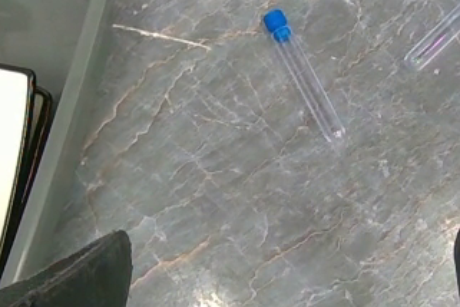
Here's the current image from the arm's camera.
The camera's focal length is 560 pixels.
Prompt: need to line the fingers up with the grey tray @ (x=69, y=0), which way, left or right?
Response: That's left.

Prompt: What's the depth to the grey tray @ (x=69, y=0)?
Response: Close to 34.6 cm.

